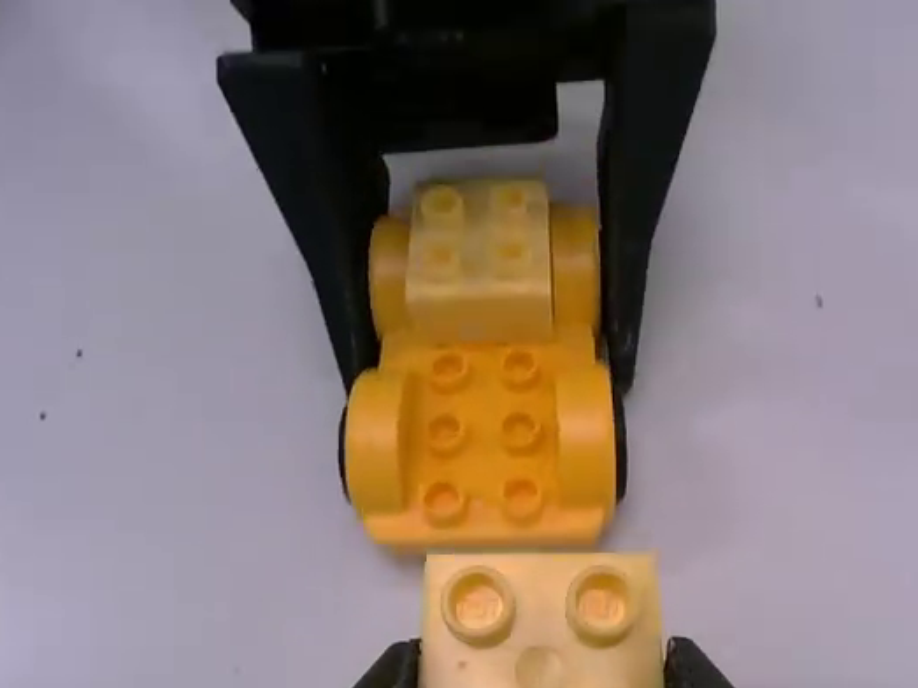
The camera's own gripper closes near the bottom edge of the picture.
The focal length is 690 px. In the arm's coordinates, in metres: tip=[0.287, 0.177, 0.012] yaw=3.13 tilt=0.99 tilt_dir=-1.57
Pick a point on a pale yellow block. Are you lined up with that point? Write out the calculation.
Pale yellow block: at (478, 271)
Spot straight below the gripper: (545, 681)
Offset right in the picture ≈ -0.014 m
Offset up in the picture ≈ 0.089 m
Picture right, in the arm's axes = (cos(yaw), sin(yaw)) = (cos(3.13), sin(3.13)) = (-1.000, 0.012)
Picture up, in the arm's axes = (-sin(yaw), cos(yaw)) = (-0.012, -1.000)
Move = offset right × picture right + offset up × picture up = -0.014 × (-1.000, 0.012) + 0.089 × (-0.012, -1.000) = (0.013, -0.089) m
Target = tip + move = (0.287, 0.177) + (0.013, -0.089) = (0.300, 0.088) m
Distance to move = √(0.013² + (-0.089)²) = 0.090 m
Lined up (within 0.02 m)? 0.090 ≥ 0.02, so no
